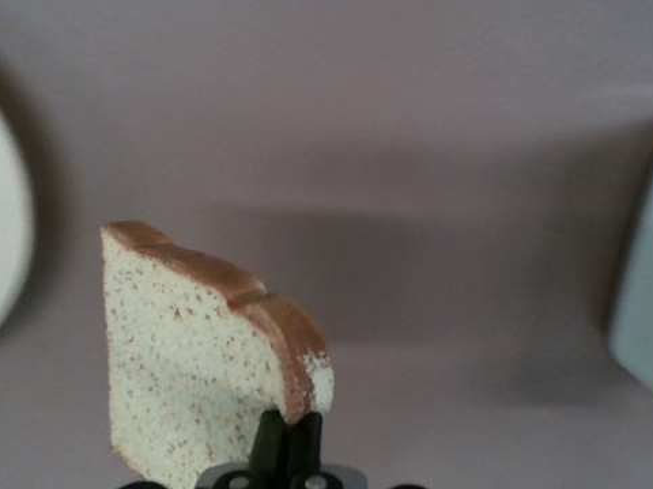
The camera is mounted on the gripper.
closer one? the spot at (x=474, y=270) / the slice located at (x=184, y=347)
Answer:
The slice located at (x=184, y=347).
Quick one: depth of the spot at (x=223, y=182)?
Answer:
41.8 centimetres.
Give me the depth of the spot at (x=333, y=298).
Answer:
46.3 centimetres.
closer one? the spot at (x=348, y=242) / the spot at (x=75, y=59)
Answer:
The spot at (x=75, y=59).
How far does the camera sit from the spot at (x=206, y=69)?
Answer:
38.9 centimetres.
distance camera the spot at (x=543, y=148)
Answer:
44.3 centimetres.
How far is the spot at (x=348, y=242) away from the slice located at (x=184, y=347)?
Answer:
28.6 centimetres.
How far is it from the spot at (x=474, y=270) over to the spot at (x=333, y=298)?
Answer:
12.8 centimetres.
